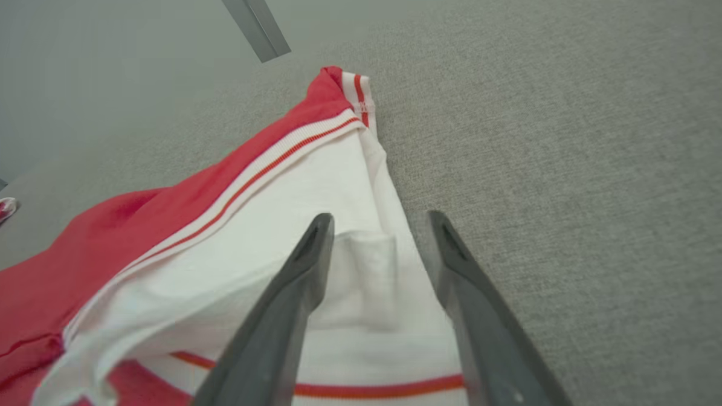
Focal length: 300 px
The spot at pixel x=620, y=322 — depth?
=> That's 9.0 centimeters.
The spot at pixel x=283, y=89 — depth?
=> That's 24.9 centimeters.
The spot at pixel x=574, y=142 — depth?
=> That's 12.8 centimeters.
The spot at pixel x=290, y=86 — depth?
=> That's 24.7 centimeters.
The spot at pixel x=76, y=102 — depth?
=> That's 69.7 centimeters.
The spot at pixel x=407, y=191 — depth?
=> That's 14.2 centimeters.
